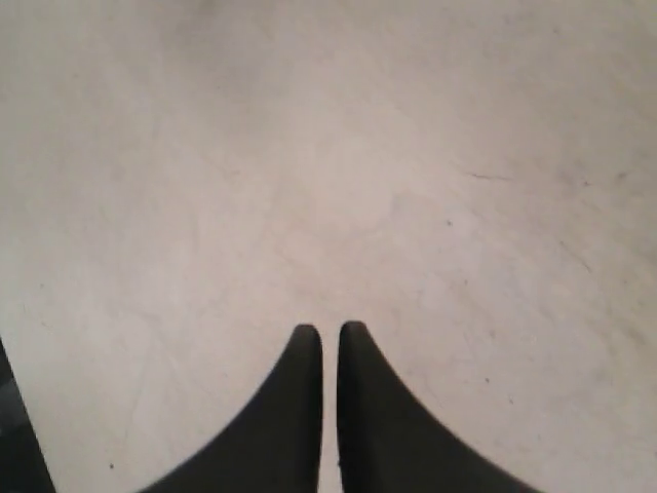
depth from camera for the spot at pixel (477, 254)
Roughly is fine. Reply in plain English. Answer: 14 centimeters from the camera.
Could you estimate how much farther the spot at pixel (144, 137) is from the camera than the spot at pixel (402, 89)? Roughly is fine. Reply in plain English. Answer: 9 centimeters.
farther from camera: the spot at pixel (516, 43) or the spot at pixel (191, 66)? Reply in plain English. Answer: My answer is the spot at pixel (191, 66).
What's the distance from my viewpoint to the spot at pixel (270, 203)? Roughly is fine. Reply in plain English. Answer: 19 centimeters or so.
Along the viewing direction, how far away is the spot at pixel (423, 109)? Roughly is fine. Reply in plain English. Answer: Depth: 15 centimeters.
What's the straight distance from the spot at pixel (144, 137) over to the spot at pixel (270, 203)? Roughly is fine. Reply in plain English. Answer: About 9 centimeters, straight-line.
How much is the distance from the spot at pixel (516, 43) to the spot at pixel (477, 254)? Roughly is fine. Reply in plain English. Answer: They're about 6 centimeters apart.
